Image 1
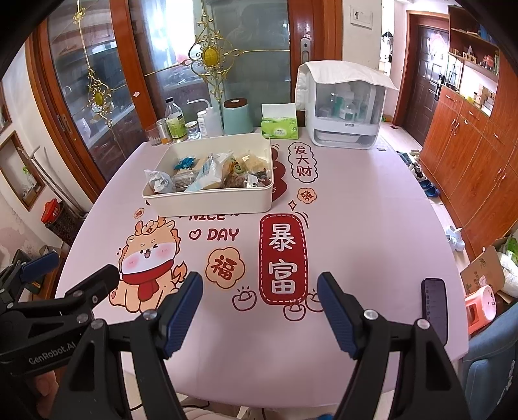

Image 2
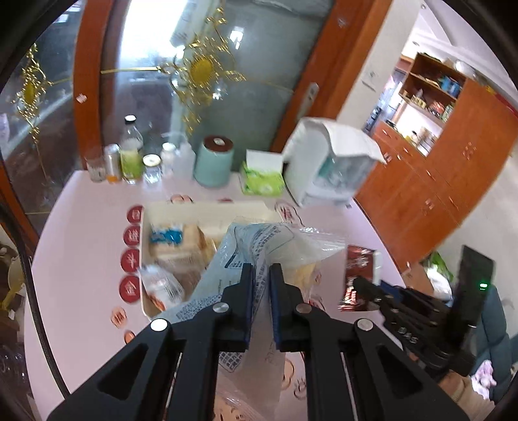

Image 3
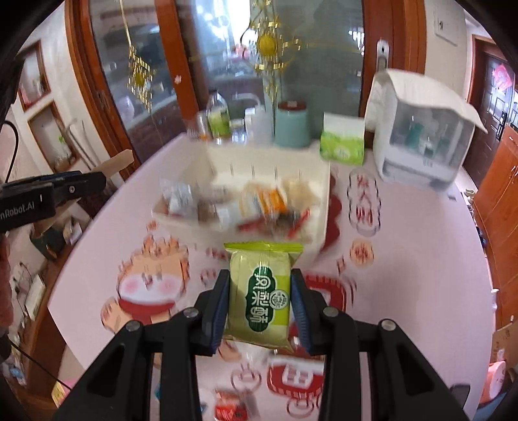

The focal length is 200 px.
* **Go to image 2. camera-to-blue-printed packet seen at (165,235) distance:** 395 mm
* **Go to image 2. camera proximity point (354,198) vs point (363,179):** point (363,179)
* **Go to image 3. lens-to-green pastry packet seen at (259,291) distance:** 106 mm
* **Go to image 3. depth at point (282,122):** 522 mm
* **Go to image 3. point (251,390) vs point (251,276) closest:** point (251,276)
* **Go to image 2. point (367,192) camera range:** 2038 mm
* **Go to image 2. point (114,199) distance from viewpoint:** 450 mm
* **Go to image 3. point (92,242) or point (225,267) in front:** point (225,267)
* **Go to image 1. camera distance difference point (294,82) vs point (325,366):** 356 mm
